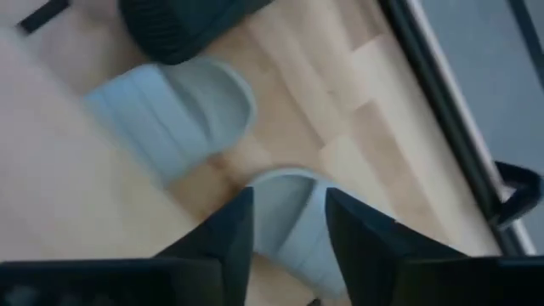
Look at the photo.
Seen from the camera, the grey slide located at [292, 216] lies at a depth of 289 mm.
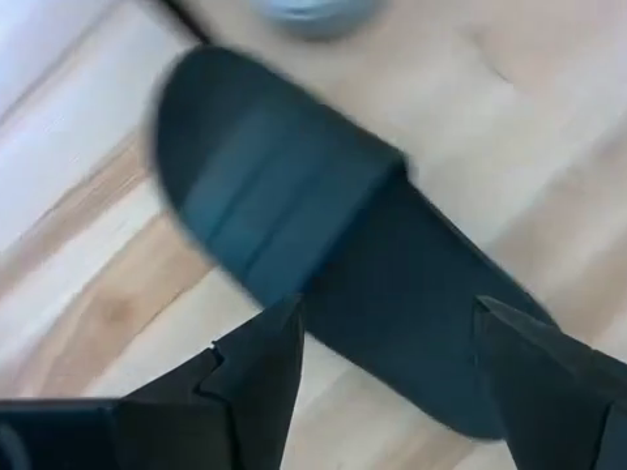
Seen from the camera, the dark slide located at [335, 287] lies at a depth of 209 mm.
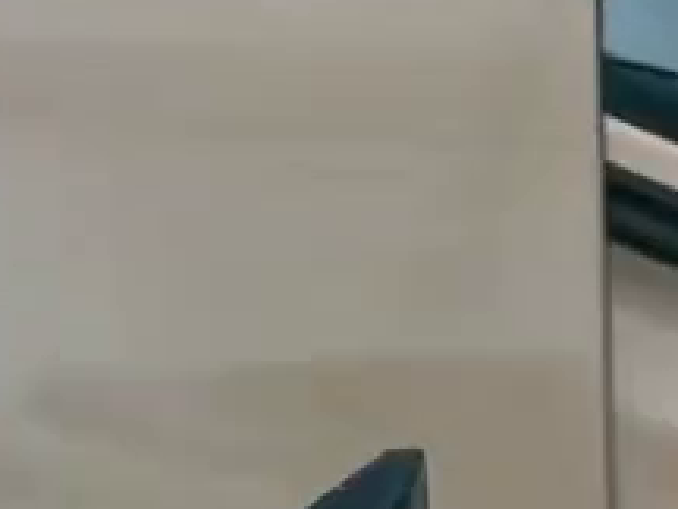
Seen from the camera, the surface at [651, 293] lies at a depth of 339 mm.
